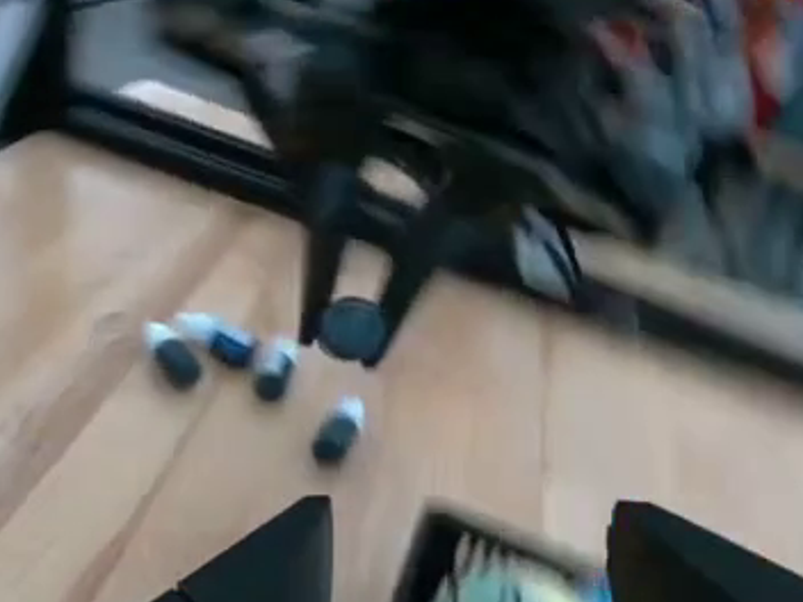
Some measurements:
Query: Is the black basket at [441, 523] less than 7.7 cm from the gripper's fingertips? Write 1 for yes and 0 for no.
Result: 0
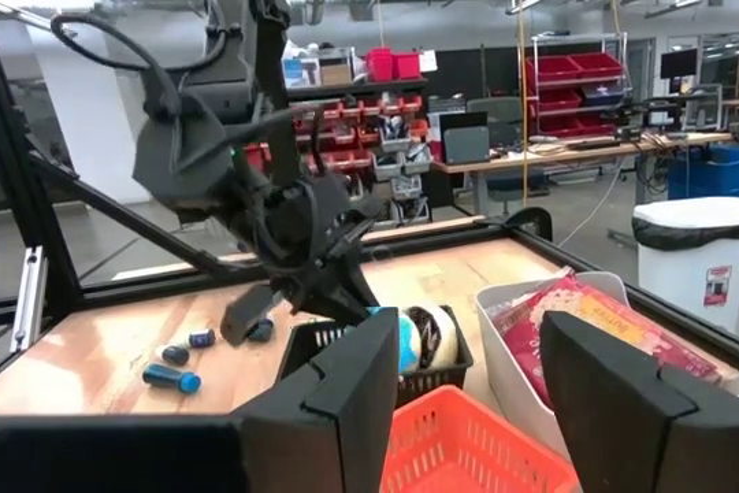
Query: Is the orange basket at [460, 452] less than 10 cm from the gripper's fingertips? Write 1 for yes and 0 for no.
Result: 0
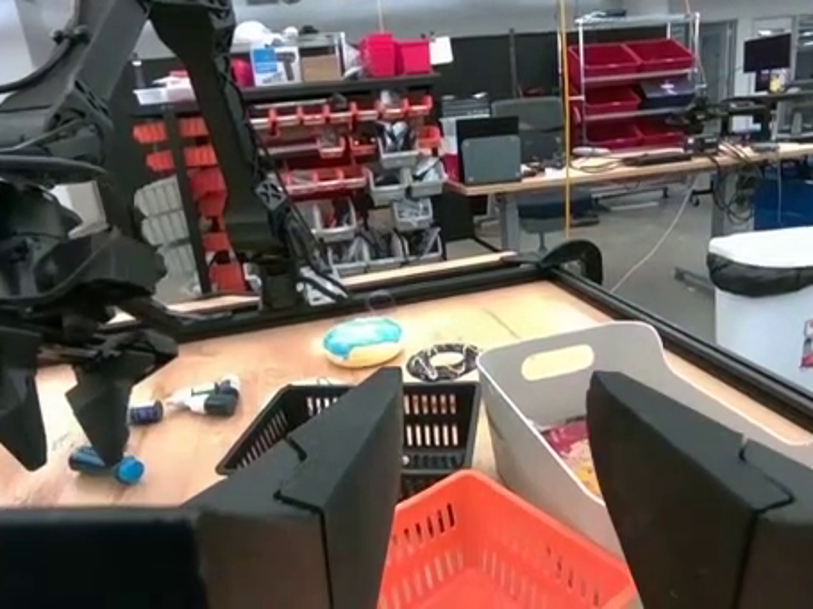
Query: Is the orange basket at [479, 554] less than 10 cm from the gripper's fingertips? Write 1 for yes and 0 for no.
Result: 0
